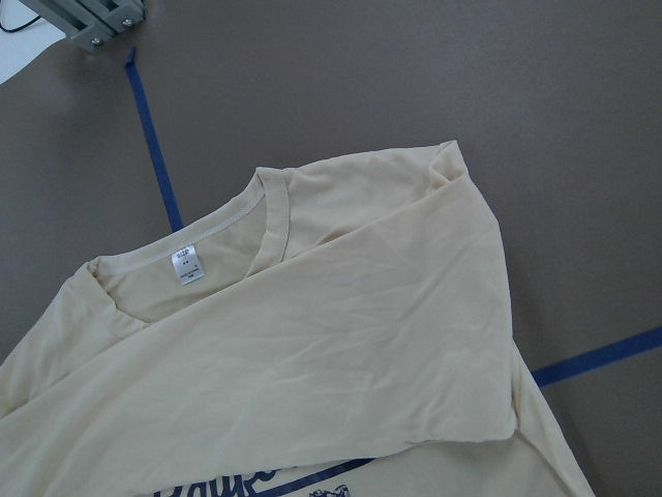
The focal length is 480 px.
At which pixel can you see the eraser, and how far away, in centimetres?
No eraser in view.
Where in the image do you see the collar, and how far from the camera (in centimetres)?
<270, 224>, 34.6 centimeters
